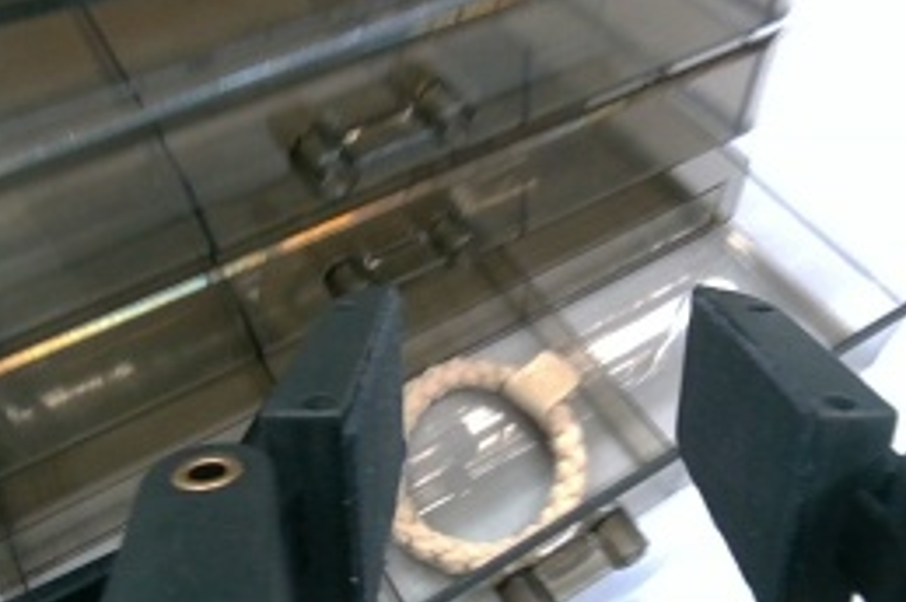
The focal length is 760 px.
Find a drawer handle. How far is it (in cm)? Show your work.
Position in the image: (344, 145)
Edges: (297, 171), (455, 95)
Size in pixels = √((455 − 297)² + (171 − 95)²) = 175 px
True size ≈ 3.3 cm
Depth = focal length × true size / size in pixels = 760 × 3.3 / 175 = 14.3 cm
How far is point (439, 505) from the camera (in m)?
0.195
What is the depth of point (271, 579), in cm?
6.2
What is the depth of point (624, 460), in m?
0.200
